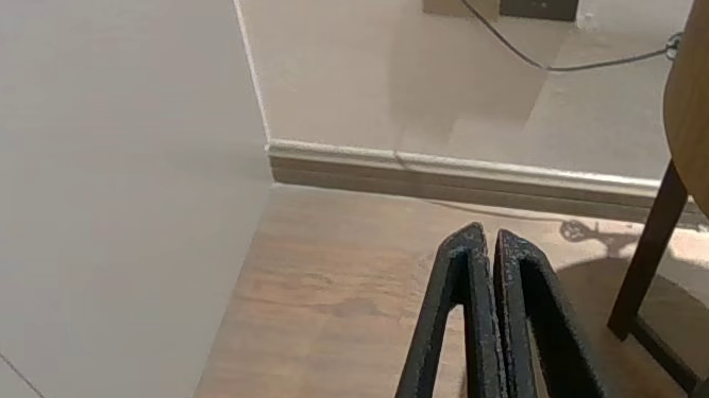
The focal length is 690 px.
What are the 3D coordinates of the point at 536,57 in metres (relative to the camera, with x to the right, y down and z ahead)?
(0.205, -0.158, 0.780)

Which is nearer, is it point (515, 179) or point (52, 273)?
point (52, 273)

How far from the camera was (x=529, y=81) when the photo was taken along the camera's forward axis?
803 mm

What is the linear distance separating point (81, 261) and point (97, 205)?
4.8 centimetres

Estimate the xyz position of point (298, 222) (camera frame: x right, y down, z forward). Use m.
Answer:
(-0.072, 0.033, 0.941)

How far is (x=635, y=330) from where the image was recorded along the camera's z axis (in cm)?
75.2

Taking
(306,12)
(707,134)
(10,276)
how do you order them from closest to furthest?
(707,134), (10,276), (306,12)

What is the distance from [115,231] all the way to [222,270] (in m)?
0.227

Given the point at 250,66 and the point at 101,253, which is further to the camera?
the point at 250,66

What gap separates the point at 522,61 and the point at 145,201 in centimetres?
43.0

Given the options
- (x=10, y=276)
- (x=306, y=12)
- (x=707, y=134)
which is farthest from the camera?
(x=306, y=12)

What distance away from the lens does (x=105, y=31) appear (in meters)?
0.598

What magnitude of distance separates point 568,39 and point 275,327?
465mm

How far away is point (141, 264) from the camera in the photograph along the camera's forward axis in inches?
26.36

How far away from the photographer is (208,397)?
2.510 ft

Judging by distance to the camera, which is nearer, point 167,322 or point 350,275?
point 167,322

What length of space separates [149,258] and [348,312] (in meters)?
0.255

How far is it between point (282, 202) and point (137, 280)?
33.2 cm

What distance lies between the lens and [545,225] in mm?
907

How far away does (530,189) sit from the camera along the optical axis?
2.972 feet

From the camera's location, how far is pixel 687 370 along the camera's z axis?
706mm

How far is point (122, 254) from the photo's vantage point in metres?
0.637

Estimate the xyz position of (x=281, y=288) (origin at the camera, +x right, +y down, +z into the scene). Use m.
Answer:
(-0.088, 0.111, 0.868)
